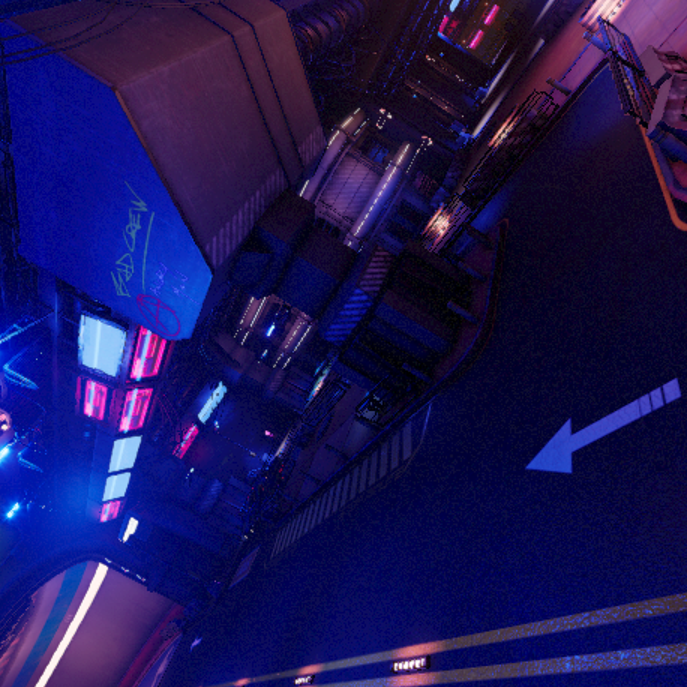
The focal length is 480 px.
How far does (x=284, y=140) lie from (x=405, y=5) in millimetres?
23337

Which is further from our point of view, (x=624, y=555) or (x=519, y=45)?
(x=519, y=45)

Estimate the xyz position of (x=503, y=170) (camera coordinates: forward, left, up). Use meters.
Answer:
(23.02, -7.47, 8.13)

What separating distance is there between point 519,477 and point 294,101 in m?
15.6

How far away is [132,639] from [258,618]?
117 ft

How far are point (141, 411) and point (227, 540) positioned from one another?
54.2ft

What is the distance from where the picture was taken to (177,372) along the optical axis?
1636 inches

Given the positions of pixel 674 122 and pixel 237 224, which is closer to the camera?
pixel 674 122

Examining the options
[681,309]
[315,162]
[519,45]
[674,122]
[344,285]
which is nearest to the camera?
[681,309]

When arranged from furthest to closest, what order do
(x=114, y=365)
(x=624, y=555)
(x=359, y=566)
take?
(x=114, y=365), (x=359, y=566), (x=624, y=555)

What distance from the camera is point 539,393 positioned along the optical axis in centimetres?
974

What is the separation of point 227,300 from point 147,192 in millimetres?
27946

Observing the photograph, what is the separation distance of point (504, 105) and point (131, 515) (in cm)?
3519

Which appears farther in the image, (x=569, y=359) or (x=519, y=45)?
(x=519, y=45)

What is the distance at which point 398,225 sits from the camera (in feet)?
116

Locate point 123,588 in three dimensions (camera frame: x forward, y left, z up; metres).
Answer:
(41.08, 19.35, -21.56)

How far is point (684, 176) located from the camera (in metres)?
9.06

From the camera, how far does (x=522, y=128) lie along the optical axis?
21.3 meters

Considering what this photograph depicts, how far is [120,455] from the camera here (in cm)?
2521

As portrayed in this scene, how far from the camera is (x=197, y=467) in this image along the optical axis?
40254 mm

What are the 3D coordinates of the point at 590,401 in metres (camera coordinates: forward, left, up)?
(8.19, -4.13, -0.98)

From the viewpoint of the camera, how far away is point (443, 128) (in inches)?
1679

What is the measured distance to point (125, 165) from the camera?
465 inches
